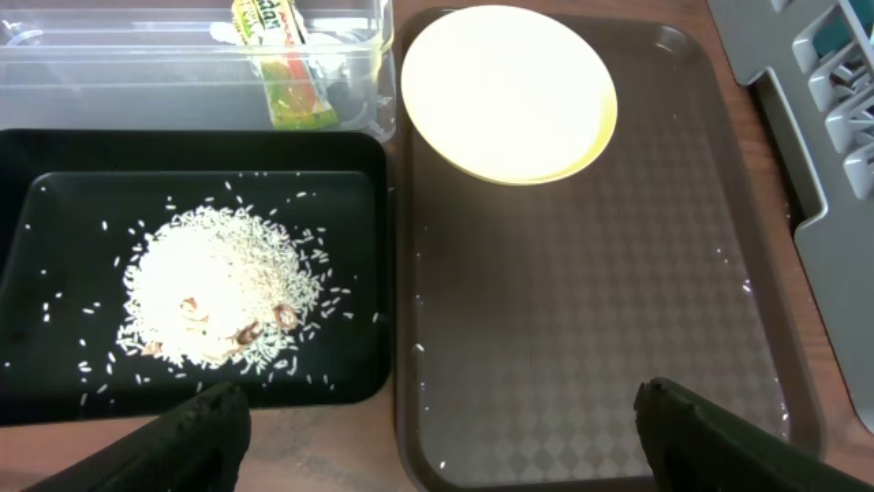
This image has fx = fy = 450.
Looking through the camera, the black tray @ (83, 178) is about 0.326 meters away.
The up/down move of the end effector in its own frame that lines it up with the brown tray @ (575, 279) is 0.101 meters down.
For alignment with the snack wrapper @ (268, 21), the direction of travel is left.
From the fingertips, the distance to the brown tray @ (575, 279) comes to 0.268 meters.
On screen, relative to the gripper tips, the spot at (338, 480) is lower.
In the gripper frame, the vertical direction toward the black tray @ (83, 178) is down.
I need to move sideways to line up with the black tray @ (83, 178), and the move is 0.265 meters left.
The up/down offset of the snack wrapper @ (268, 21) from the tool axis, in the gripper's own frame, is 0.079 meters up.
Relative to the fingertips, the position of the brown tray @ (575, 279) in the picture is higher.
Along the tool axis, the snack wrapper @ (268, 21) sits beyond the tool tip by 0.288 meters.
